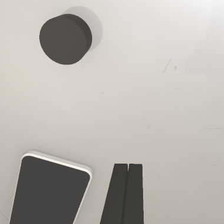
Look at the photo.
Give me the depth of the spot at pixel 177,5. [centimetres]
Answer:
18.6
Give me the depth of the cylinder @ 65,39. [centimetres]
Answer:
18.6
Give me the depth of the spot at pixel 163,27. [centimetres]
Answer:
19.5
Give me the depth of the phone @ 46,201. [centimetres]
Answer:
29.0
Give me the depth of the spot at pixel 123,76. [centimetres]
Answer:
21.8
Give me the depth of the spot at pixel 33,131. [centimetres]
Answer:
25.6
